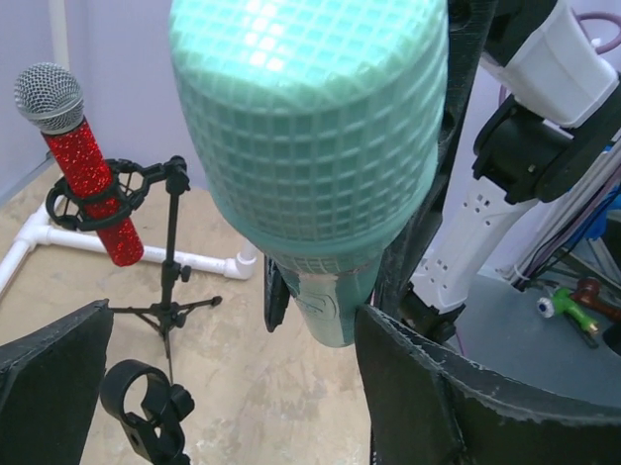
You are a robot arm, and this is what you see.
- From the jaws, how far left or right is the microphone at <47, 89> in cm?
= 15.1 left
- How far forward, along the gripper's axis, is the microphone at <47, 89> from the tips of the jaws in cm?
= 22.0
